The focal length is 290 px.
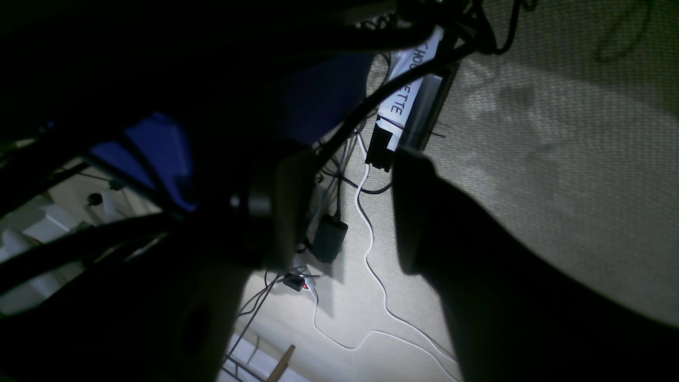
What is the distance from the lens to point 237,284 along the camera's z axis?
0.082 metres

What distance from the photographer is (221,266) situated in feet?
0.240

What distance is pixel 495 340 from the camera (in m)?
0.059

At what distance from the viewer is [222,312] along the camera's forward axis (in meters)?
0.074
